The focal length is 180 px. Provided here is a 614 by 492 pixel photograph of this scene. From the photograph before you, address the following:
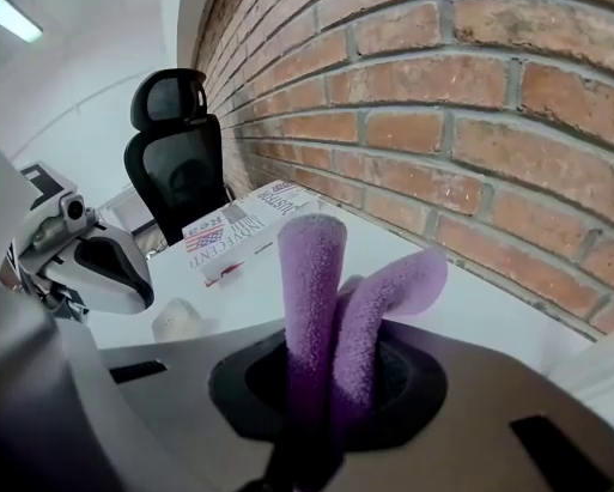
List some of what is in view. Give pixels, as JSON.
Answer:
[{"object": "cloth", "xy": [334, 291]}]

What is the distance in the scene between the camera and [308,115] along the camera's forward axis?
28.5cm

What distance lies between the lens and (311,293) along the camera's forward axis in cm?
8.1

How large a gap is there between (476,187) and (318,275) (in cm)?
19.0

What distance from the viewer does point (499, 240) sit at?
134mm

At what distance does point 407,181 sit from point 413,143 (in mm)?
51

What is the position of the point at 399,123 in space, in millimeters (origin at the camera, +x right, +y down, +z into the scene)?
(106, -144, 166)

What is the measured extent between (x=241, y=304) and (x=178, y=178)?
50.0cm

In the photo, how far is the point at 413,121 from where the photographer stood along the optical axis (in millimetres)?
151

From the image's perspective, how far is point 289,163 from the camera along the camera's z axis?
0.443m

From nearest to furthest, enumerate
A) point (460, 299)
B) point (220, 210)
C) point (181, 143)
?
point (460, 299), point (220, 210), point (181, 143)

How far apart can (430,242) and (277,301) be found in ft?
0.736

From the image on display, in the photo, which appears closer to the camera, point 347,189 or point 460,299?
point 460,299

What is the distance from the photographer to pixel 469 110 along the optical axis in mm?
98

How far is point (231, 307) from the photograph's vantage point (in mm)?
235

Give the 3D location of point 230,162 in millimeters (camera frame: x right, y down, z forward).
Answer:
(-518, -537, 1086)

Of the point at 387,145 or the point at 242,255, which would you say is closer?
the point at 387,145

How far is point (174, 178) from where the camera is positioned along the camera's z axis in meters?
0.477
